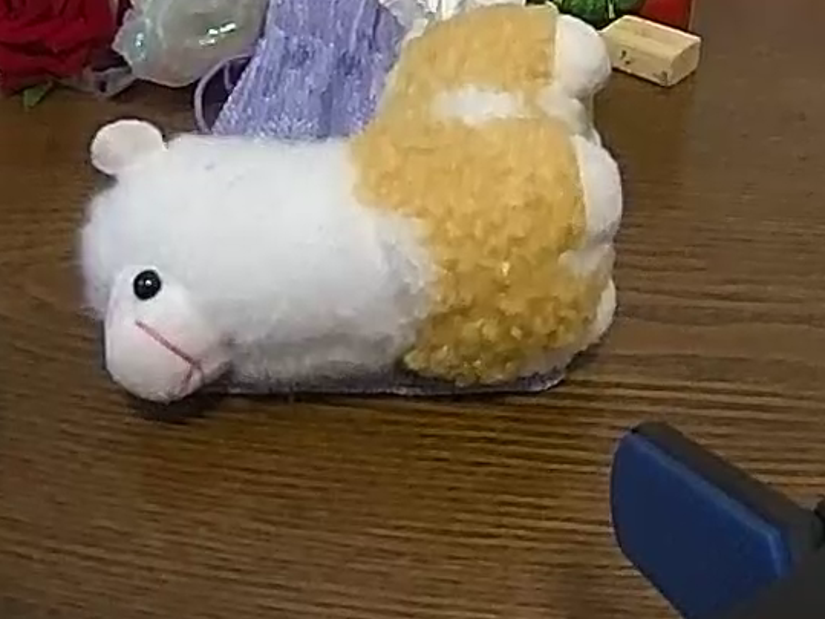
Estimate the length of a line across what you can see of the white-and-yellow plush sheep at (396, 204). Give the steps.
Physical size ≈ 12.0 cm
Opposite edges: (82, 236), (618, 183)
Size in pixels = √((618 - 82)² + (236 - 183)²) = 539 px
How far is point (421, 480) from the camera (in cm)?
23.9
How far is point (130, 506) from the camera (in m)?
0.240
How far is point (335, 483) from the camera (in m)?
0.242
